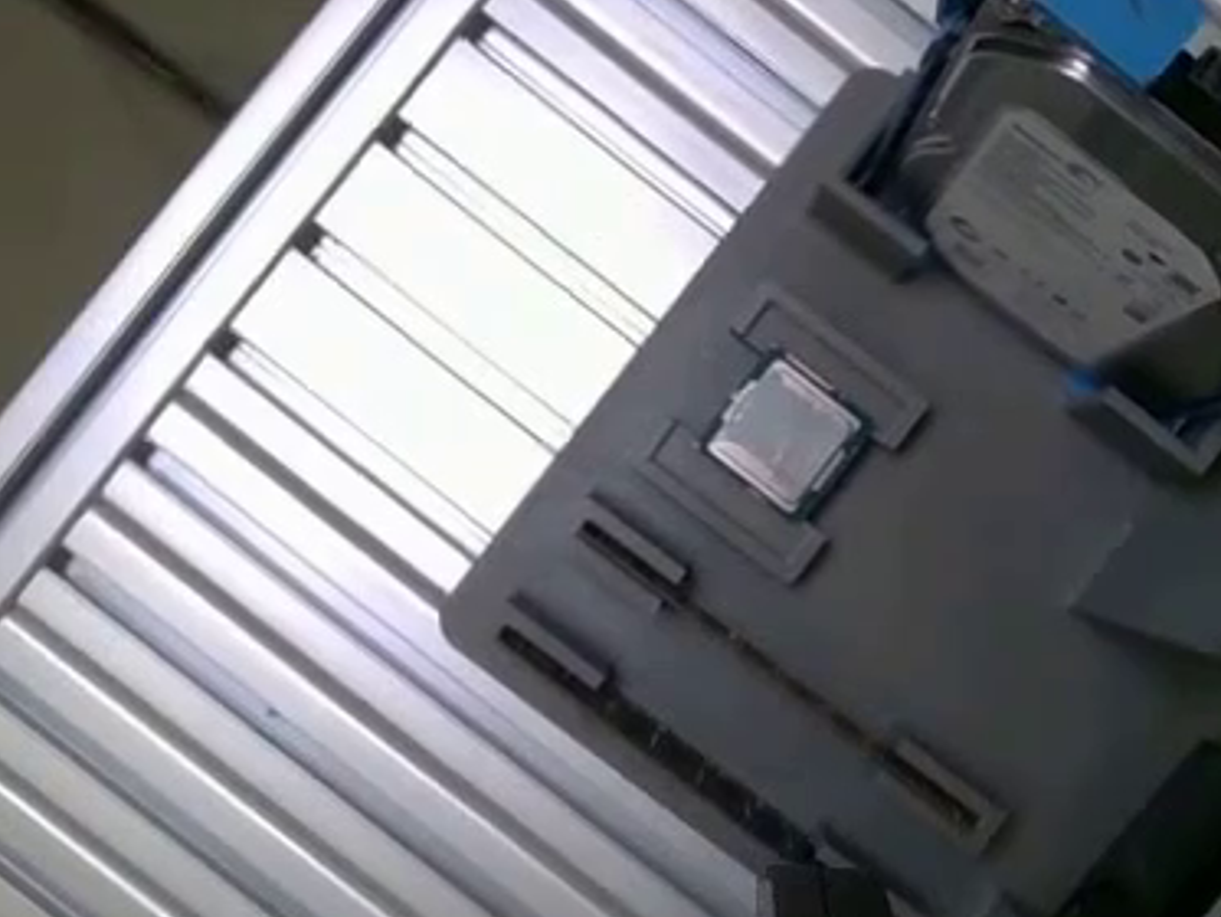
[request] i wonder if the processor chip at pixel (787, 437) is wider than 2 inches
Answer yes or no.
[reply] no
